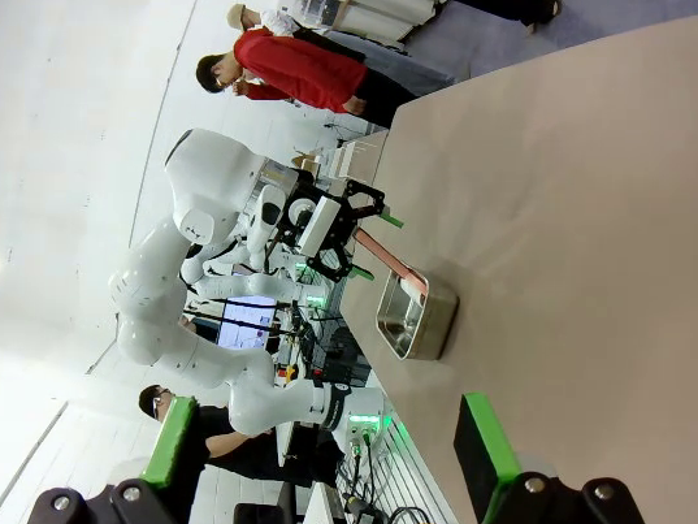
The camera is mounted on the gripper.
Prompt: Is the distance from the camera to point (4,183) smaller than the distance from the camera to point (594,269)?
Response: nope

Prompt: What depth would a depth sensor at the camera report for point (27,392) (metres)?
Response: 3.27

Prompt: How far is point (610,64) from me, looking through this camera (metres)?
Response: 0.44

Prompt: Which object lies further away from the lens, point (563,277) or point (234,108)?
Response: point (234,108)

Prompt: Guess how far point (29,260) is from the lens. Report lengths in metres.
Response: 4.04

